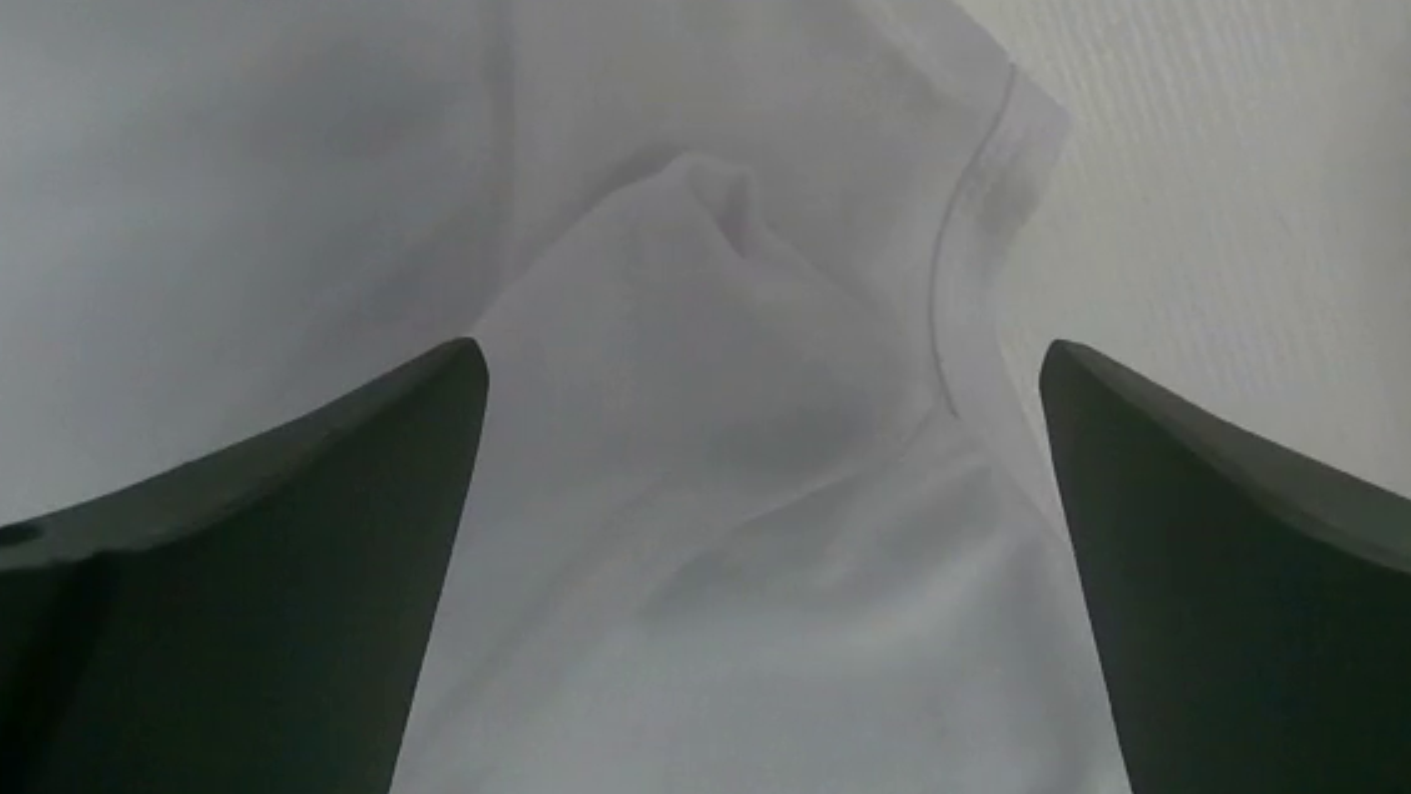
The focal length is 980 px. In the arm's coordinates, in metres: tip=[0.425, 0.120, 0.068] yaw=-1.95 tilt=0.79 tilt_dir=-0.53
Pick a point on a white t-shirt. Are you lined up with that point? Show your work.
White t-shirt: pixel (690, 293)
Going straight down, the gripper lands at: (721, 313)
Error right in the picture ≈ -0.007 m
Error up in the picture ≈ 0.004 m
Picture right, in the arm's axes = (cos(yaw), sin(yaw)) = (cos(-1.95), sin(-1.95)) = (-0.370, -0.929)
Picture up, in the arm's axes = (-sin(yaw), cos(yaw)) = (0.929, -0.370)
Move = error right × picture right + error up × picture up = -0.007 × (-0.370, -0.929) + 0.004 × (0.929, -0.370) = (0.006, 0.005) m
Target = tip + move = (0.425, 0.120) + (0.006, 0.005) = (0.431, 0.125) m
Length of the move = √(0.006² + 0.005²) = 0.008 m
Lined up (within 0.02 m)? 0.008 < 0.02, so yes
